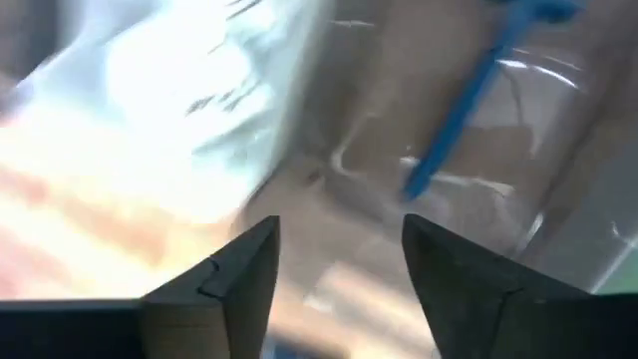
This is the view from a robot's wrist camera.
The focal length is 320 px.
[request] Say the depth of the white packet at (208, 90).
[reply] 16.5 cm
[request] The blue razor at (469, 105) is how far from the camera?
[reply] 16.9 cm
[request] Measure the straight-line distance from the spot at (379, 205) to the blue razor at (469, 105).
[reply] 7.5 cm
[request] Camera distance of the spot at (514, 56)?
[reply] 15.8 cm
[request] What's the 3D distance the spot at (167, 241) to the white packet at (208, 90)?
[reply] 15.3 cm
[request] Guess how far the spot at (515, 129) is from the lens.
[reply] 16.5 cm
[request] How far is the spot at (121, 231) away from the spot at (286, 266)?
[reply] 15.6 cm
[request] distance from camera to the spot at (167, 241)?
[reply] 26.3 cm
